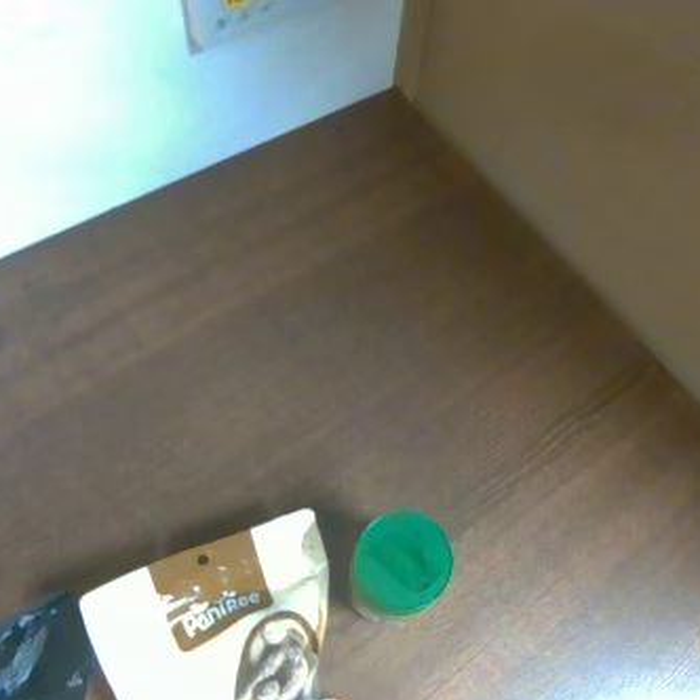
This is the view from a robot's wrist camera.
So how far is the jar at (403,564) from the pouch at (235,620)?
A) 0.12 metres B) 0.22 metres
A) 0.12 metres
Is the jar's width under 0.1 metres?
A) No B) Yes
B) Yes
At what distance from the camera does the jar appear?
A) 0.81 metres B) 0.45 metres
B) 0.45 metres
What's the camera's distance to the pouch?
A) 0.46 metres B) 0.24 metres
A) 0.46 metres
